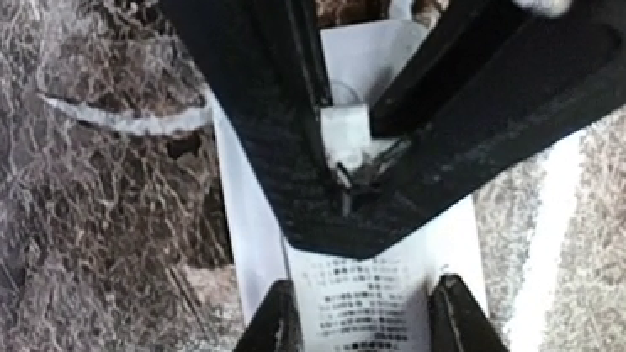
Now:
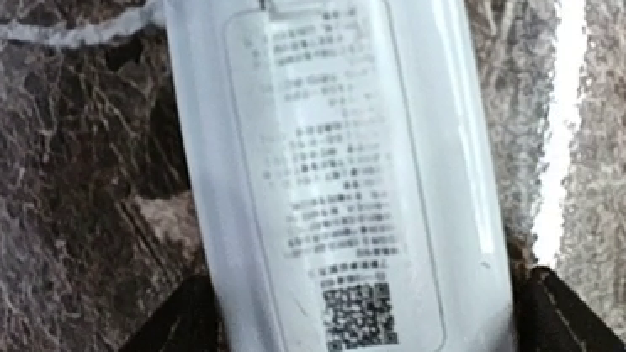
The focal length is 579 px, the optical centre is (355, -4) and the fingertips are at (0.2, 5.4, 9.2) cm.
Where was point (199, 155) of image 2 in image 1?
[248, 244]
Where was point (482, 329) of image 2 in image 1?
out of view
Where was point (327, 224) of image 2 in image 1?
[352, 313]
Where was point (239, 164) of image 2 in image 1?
[281, 256]
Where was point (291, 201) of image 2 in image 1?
[324, 295]
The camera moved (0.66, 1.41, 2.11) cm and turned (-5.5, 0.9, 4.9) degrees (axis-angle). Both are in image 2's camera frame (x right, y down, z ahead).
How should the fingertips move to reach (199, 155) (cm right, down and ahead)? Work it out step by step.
Match in image 1: (248, 244)
Lens distortion: noticeable, but triangulation still works here
With the camera's turn undone = (248, 244) rotated by (5.5, -0.9, -4.9) degrees = (261, 189)
Parallax in x = 261 - 199 = 62 px
Pixels from centre = 261 - 355 = -94 px
Depth = (focal length * move right - pixels from centre * move ahead) / parallax = (579 * 0.66 - (-94) * 2.11) / 62 = (382.14 - (-198.34)) / 62 = 580.48 / 62 = 9.4 cm
Right of the camera ≈ -2.7 cm
Down from the camera ≈ 2.7 cm
Offset = (right, down, depth) - fingertips = (-2.7, 2.7, 9.4) - (0.2, 5.4, 9.2) = (-2.9, -2.7, 0.2) cm
Would the fingertips close on that exact spot? no
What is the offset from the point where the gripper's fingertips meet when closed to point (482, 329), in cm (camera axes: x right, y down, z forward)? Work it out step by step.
Match in image 1: out of view, so can't triangulate
Estimated depth ≈ 7.9 cm
Right of the camera ≈ 2.0 cm
Down from the camera ≈ 5.2 cm
Offset = (right, down, depth) - fingertips = (2.0, 5.2, 7.9) - (0.2, 5.4, 9.2) = (1.8, -0.2, -1.3) cm
Would the fingertips close on that exact spot? yes
